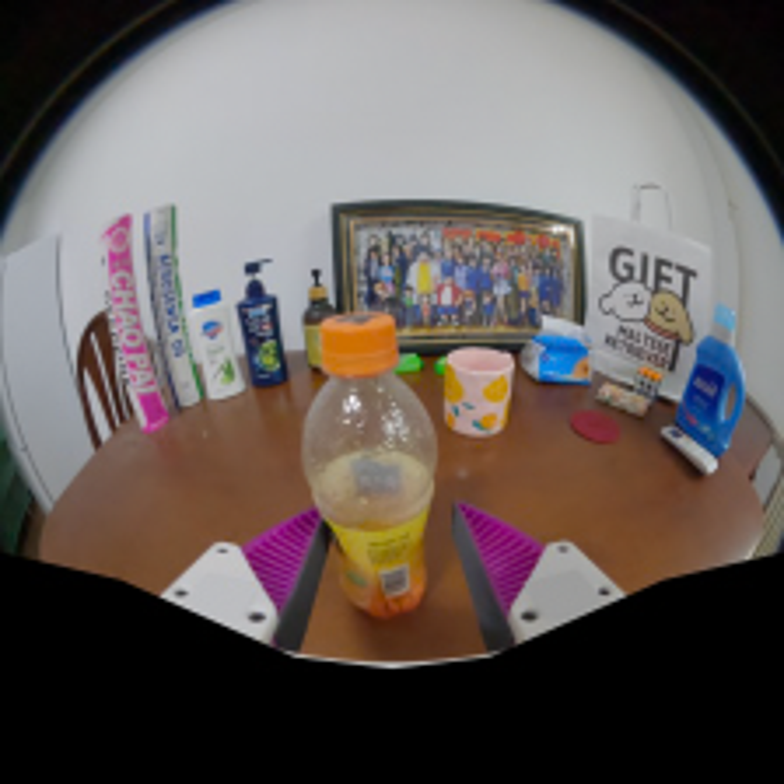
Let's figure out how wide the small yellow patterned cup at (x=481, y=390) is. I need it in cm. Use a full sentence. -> The small yellow patterned cup at (x=481, y=390) measures 8.2cm across.
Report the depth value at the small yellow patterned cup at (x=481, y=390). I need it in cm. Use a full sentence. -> The small yellow patterned cup at (x=481, y=390) sits 36.8cm from the camera.
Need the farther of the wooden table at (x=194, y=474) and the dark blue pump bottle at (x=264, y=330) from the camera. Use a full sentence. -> From the camera's viewpoint, the farther of the wooden table at (x=194, y=474) and the dark blue pump bottle at (x=264, y=330) is the dark blue pump bottle.
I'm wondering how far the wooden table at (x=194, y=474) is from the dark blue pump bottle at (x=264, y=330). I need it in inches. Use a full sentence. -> The 3D distance between the dark blue pump bottle at (x=264, y=330) and the wooden table at (x=194, y=474) comes to 11.4in.
